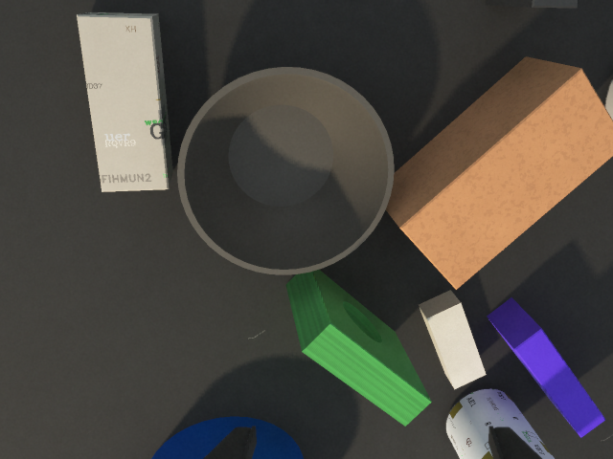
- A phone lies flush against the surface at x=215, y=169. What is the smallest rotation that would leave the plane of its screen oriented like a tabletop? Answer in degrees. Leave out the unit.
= 51
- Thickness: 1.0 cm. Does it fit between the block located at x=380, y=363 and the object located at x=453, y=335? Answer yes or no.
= yes
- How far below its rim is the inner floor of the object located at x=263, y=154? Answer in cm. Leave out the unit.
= 3.9
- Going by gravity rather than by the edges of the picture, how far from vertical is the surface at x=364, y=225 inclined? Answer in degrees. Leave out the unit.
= 11
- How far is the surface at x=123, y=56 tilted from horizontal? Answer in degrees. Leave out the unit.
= 0
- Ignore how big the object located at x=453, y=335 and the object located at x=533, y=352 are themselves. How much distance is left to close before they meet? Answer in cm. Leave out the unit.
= 1.7
